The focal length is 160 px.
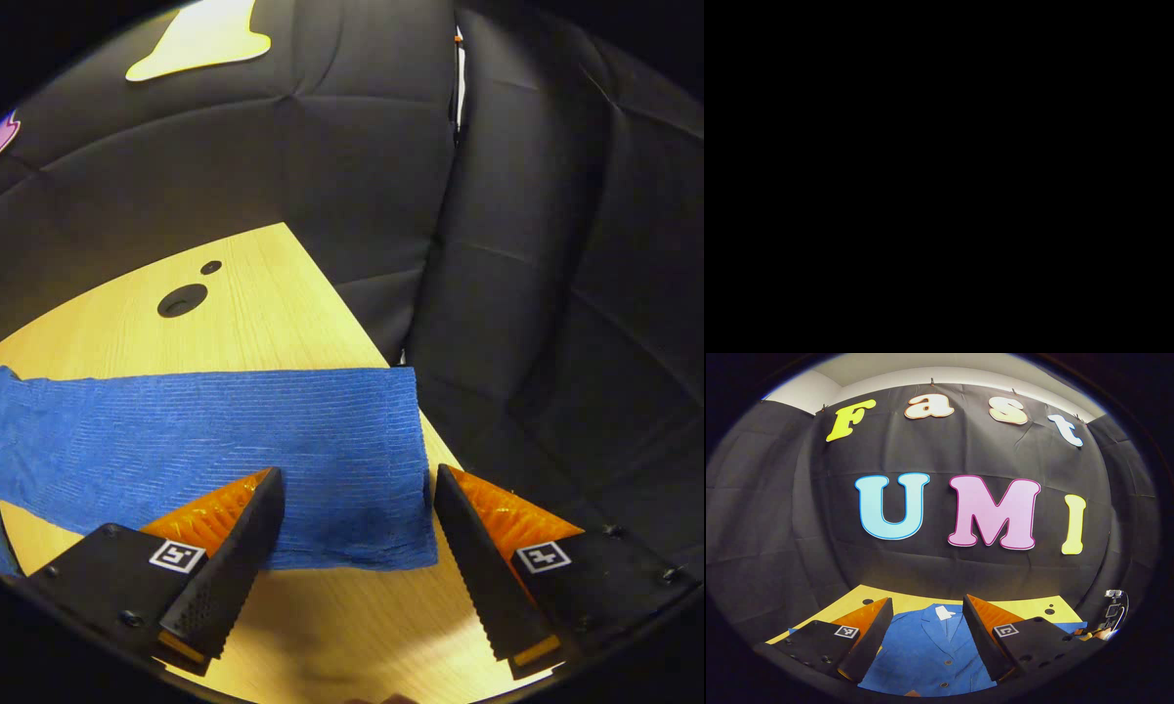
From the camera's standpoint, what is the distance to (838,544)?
2.396ft

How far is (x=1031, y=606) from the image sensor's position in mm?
554

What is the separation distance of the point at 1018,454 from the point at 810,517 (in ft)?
3.72

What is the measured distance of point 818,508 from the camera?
2.256ft

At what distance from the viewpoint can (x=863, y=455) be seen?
0.61 meters

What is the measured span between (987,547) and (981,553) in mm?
36

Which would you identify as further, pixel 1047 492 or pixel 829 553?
pixel 829 553

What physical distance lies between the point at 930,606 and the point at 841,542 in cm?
59.0

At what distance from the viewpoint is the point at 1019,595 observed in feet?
2.13

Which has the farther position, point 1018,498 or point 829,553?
point 829,553

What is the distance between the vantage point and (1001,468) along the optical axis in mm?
555

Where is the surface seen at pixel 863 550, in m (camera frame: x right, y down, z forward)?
(-0.385, 0.123, 0.710)

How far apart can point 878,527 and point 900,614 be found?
45.0 cm

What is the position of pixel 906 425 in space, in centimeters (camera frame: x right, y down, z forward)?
(-14.4, -55.3, 57.5)

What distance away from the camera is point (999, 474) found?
560 millimetres

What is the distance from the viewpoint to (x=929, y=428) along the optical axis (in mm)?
567

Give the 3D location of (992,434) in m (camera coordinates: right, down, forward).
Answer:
(0.236, -0.468, 0.539)

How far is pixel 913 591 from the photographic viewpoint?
0.72m

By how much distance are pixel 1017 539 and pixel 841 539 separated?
86.4cm

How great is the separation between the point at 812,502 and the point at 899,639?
91.3cm
